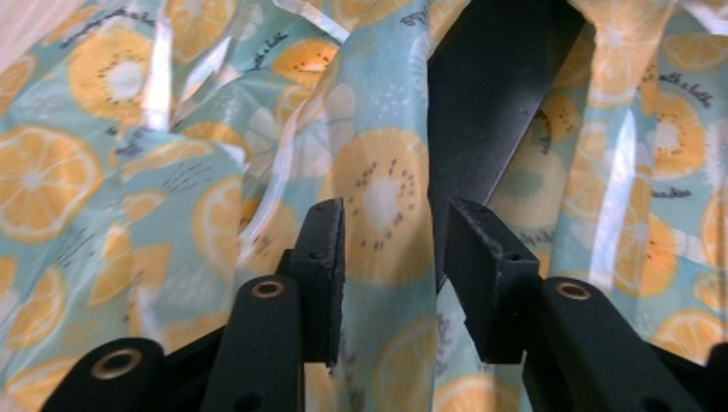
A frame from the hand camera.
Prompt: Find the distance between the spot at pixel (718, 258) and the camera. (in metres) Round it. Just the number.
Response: 0.17

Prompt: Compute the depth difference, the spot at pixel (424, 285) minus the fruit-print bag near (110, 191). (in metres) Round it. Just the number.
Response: -0.05

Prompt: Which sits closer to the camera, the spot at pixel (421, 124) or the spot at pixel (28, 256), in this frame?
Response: spot at pixel (421, 124)

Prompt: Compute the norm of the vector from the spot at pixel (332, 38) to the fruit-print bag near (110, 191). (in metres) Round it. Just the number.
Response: 0.14

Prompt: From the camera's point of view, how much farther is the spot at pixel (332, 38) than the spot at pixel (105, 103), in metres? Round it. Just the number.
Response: 0.05

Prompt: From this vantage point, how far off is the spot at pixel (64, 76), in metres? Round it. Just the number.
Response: 0.16

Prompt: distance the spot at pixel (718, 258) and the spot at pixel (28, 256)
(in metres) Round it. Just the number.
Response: 0.30

